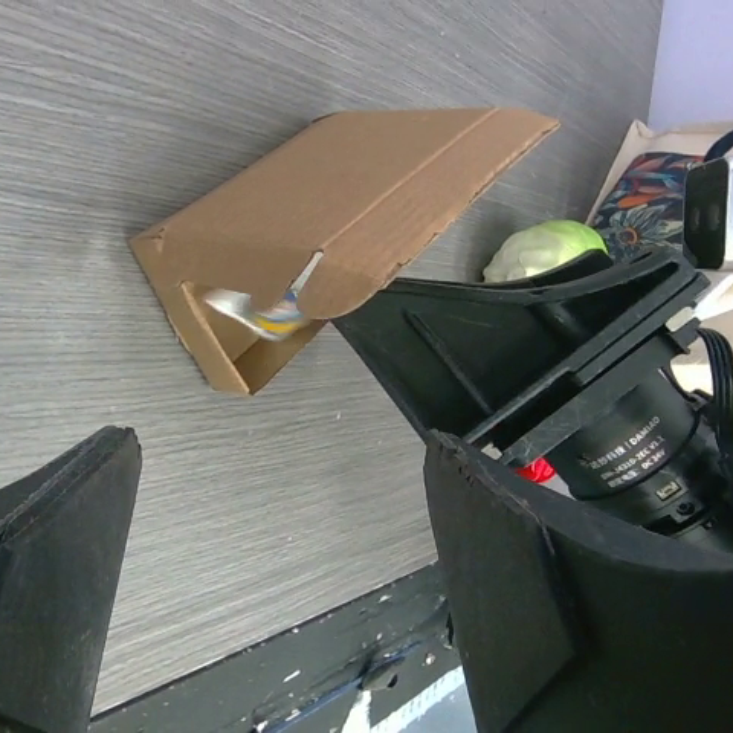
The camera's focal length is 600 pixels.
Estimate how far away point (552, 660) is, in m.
0.079
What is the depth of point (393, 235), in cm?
18.5
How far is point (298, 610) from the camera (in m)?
0.365
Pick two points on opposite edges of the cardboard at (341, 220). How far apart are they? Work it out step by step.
Real size ≈ 16.8 cm
Endpoints: (174, 327), (515, 110)
Size in the image = √((515 − 174)² + (327 − 110)²) = 404 px
